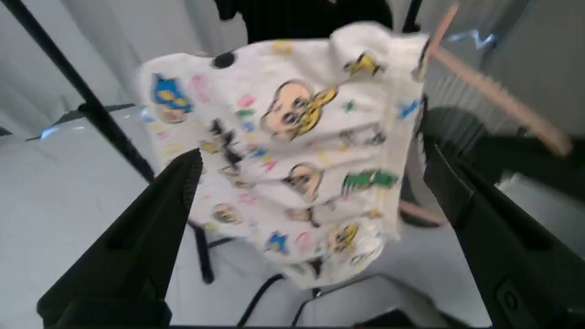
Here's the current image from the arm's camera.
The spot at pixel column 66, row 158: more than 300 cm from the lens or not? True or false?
false
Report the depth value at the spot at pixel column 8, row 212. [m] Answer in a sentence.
The spot at pixel column 8, row 212 is at a depth of 1.265 m.
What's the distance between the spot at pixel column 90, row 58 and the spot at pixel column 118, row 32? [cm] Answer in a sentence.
Between the spot at pixel column 90, row 58 and the spot at pixel column 118, row 32, the distance is 17.3 cm.
